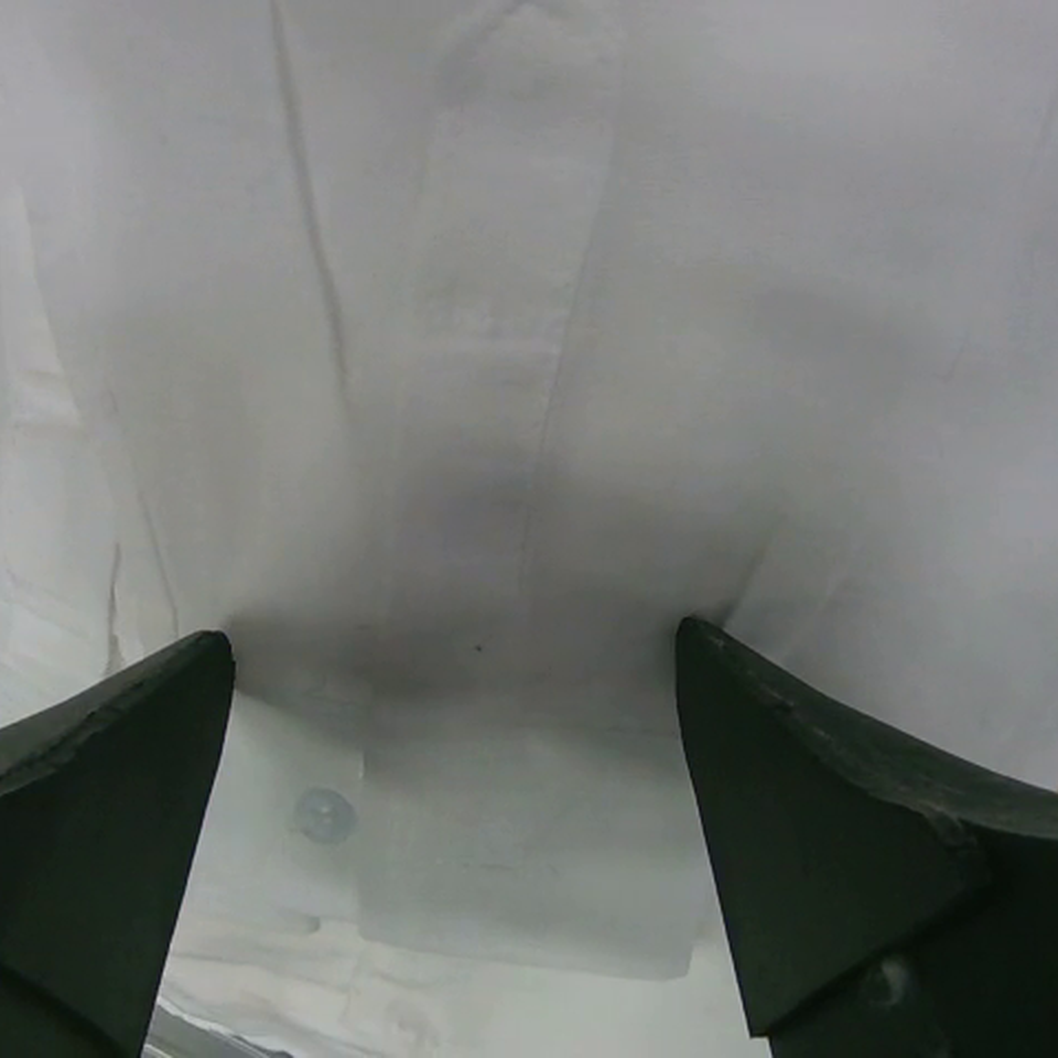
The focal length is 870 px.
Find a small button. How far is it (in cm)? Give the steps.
Position in the image: (320, 814)
Edge pixels: (297, 803), (350, 830)
Apparent span = sqrt((350 - 297)^2 + (830 - 803)^2) = 59 px
True span: about 1.2 cm
Depth = focal length * true span / apparent span = 870 * 1.2 / 59 = 17.7 cm
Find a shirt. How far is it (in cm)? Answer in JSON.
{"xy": [501, 331], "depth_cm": 12.3}
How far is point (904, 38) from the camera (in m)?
0.097
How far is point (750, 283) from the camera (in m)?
0.112
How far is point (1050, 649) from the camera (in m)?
0.125
